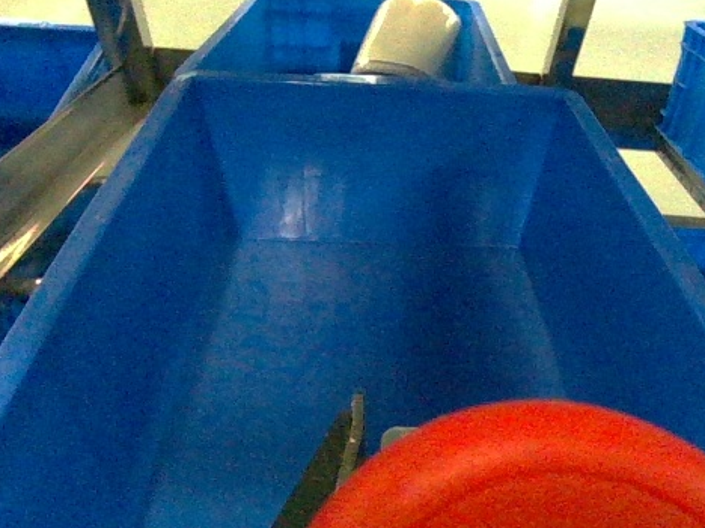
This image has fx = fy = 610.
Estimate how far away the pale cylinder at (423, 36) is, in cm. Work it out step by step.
Actual span ~ 12.2 cm
Endpoints: (367, 33), (455, 38)
Apparent span = sqrt((455 - 367)**2 + (38 - 33)**2) = 88 px
Distance = focal length * actual span / apparent span = 610 * 12.2 / 88 = 84.6 cm
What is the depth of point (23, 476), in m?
0.258
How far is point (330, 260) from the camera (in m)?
0.605
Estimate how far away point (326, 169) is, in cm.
57.7
